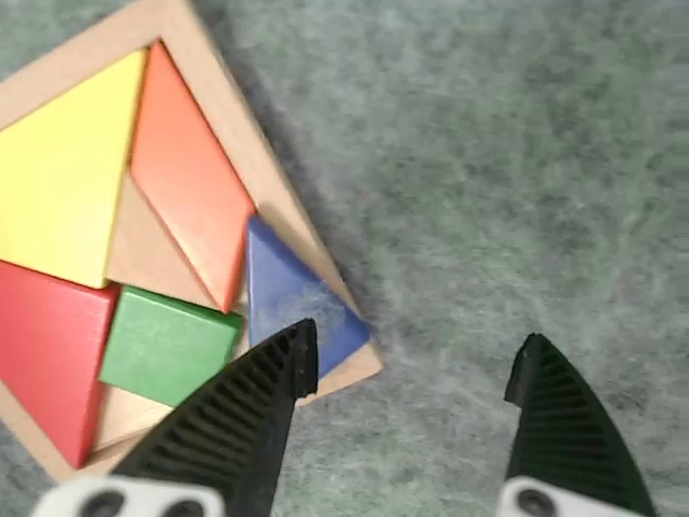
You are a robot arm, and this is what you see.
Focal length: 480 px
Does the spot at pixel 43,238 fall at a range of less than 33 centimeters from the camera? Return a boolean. True
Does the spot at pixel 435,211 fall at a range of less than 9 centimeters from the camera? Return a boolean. False
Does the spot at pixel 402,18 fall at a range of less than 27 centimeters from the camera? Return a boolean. True
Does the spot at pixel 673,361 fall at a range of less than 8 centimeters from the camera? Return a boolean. False
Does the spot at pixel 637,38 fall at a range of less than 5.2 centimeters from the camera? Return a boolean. False
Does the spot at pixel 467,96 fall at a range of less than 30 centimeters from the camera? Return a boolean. True
